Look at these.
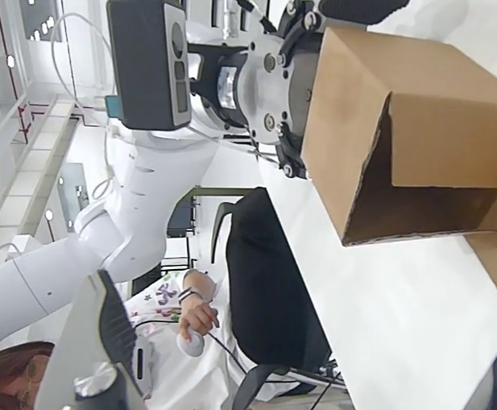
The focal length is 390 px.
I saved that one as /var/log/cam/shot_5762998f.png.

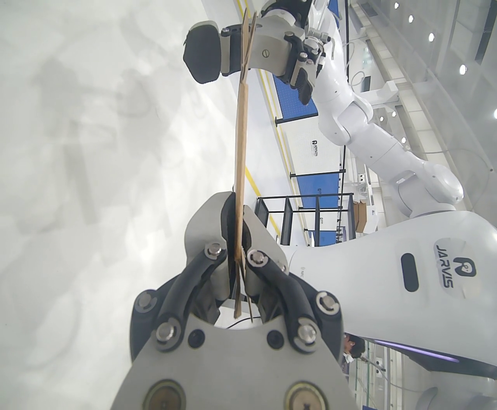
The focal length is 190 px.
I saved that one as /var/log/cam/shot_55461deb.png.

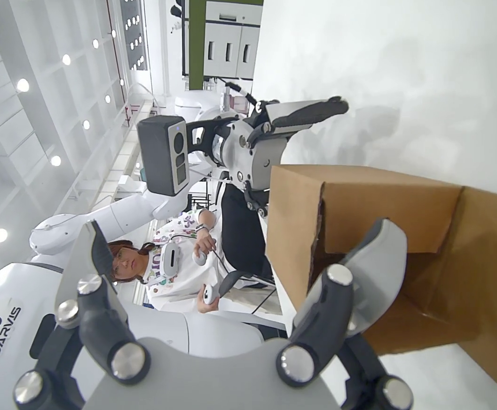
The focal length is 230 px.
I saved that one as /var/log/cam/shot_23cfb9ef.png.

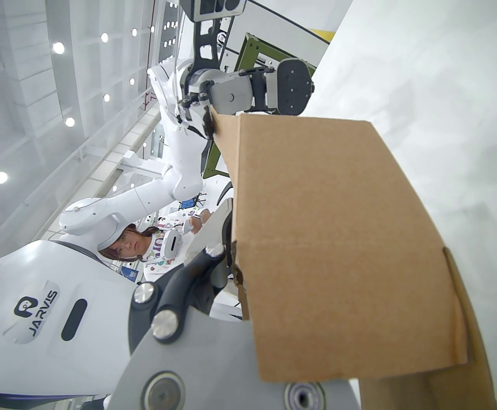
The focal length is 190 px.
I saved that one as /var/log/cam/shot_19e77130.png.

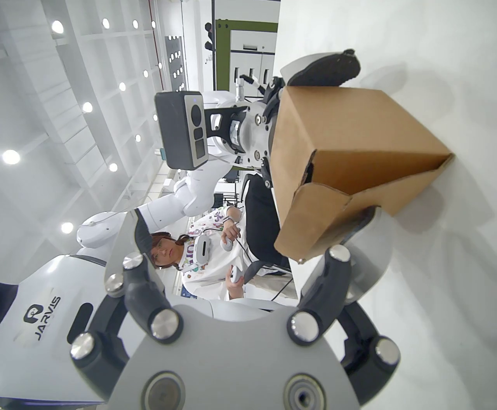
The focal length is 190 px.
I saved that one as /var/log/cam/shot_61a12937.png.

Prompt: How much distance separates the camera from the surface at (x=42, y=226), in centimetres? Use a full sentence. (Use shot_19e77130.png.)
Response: The estimated depth of the surface at (x=42, y=226) from the camera is 388.7 centimetres.

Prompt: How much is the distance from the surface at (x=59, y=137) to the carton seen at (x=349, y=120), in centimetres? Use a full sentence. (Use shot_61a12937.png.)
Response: The distance of the surface at (x=59, y=137) from the carton seen at (x=349, y=120) is about 554.0 centimetres.

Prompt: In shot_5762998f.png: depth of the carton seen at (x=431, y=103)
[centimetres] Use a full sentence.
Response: The carton seen at (x=431, y=103) sits 14.7 centimetres from the camera.

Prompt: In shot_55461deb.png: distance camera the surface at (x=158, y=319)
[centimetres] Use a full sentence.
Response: In camera coordinates, the surface at (x=158, y=319) has a depth of 6.2 centimetres.

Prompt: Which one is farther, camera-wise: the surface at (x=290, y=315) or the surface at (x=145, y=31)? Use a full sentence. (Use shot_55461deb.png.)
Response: For the surface at (x=290, y=315) versus the surface at (x=145, y=31), the deeper object is the surface at (x=145, y=31).

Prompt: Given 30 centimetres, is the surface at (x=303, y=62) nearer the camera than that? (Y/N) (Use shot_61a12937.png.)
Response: Y

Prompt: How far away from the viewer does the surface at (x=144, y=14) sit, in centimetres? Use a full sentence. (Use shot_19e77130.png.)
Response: The surface at (x=144, y=14) sits 521.1 centimetres from the camera.

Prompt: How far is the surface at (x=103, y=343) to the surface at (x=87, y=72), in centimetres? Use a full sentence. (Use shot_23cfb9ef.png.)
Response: The distance from the surface at (x=103, y=343) to the surface at (x=87, y=72) is 727.1 centimetres.

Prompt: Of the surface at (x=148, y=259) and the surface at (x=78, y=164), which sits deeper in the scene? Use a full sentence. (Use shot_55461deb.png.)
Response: In terms of distance to the camera, between the surface at (x=148, y=259) and the surface at (x=78, y=164) the larger belongs to the surface at (x=148, y=259).

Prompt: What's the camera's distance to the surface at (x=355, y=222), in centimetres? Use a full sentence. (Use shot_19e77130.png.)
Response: The surface at (x=355, y=222) sits 6.5 centimetres from the camera.

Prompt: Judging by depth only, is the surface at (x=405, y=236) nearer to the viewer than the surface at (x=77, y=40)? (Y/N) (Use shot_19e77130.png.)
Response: Y

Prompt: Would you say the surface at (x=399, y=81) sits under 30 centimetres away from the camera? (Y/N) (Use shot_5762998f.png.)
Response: Y

